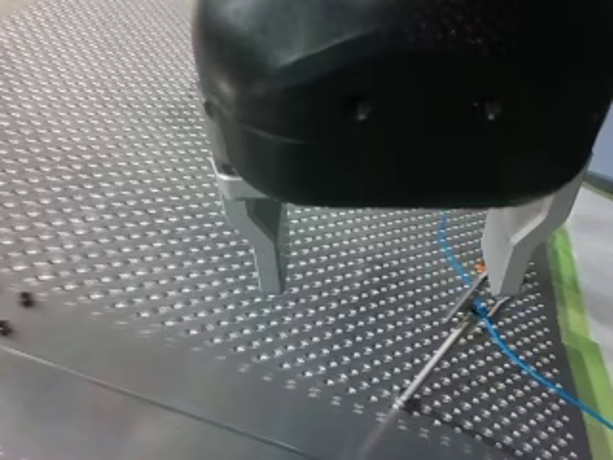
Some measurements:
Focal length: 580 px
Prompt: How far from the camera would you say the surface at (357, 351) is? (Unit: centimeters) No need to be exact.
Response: 52

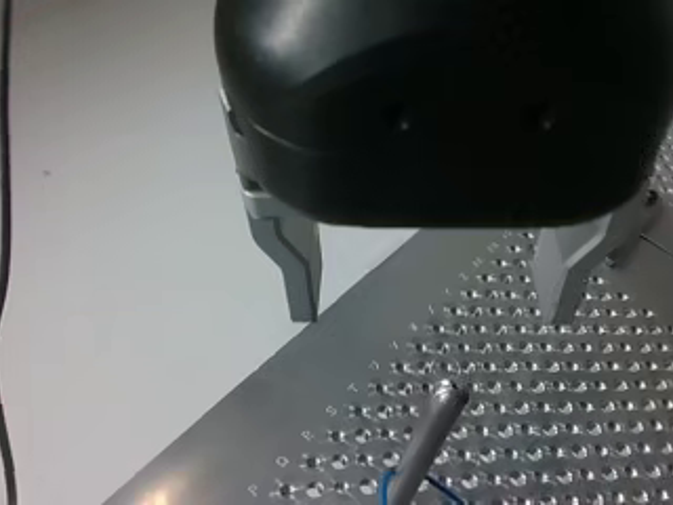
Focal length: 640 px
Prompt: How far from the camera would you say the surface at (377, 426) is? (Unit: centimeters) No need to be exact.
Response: 36

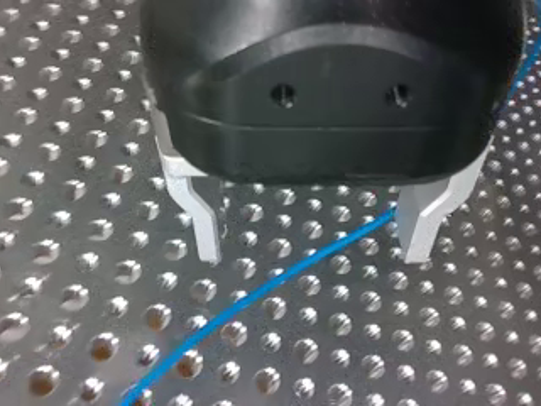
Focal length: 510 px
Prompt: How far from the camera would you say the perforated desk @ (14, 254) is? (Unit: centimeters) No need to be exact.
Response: 17

